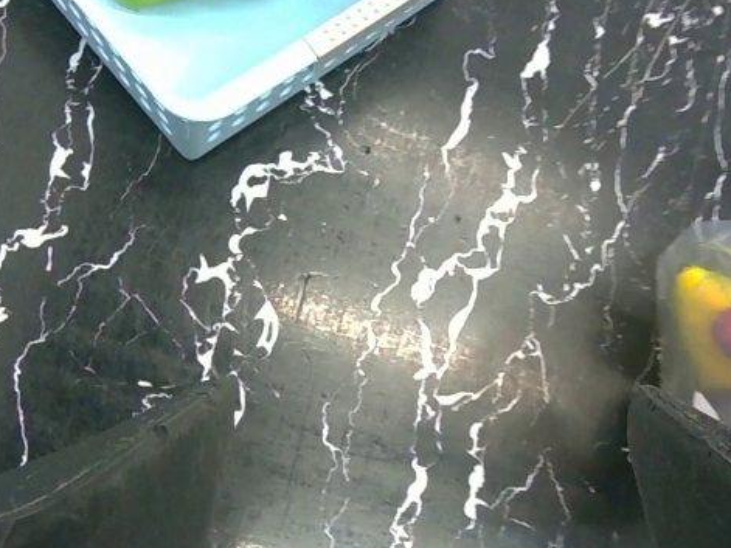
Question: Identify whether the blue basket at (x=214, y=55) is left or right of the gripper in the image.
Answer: Looks like left.

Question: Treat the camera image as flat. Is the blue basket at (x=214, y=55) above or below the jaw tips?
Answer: In the camera image, the blue basket at (x=214, y=55) is above the jaw tips.

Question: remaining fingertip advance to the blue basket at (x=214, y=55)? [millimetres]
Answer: The blue basket at (x=214, y=55) is 248 mm ahead.

